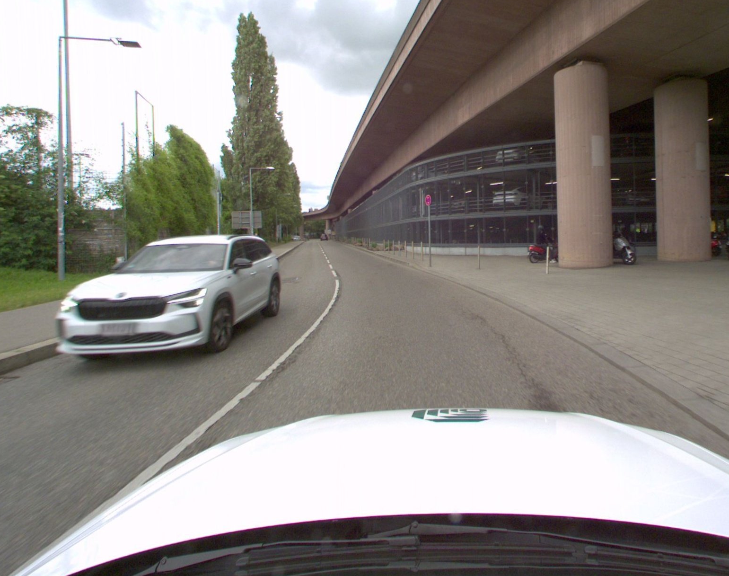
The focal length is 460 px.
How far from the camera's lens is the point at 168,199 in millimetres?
25401

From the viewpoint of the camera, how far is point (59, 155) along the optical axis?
61.5 feet

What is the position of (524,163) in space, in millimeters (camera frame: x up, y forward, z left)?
(6899, 24344, -9200)

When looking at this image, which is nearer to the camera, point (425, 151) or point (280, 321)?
point (280, 321)

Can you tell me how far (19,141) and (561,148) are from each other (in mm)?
19568

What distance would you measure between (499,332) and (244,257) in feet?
14.8

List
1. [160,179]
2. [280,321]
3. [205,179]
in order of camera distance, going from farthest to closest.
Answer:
[205,179] > [160,179] > [280,321]

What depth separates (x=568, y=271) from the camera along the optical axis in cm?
1407

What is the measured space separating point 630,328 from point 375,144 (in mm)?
40995

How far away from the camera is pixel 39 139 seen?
732 inches

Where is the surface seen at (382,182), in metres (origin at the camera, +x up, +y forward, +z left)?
(12.70, 55.41, -2.50)

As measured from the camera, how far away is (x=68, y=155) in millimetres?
18782

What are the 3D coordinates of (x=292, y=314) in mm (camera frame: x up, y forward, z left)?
(-497, 9585, 1305)

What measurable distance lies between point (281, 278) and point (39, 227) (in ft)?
42.2

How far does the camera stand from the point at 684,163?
1575 centimetres

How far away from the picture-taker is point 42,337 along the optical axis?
7786 mm

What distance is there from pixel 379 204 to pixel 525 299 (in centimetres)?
4219

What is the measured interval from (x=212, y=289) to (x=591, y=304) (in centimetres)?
649

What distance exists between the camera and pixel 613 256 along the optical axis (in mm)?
16514

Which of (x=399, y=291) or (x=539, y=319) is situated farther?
(x=399, y=291)

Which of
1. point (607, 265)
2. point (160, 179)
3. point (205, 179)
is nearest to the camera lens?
point (607, 265)

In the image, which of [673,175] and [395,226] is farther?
[395,226]

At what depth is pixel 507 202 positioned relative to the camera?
85.4ft
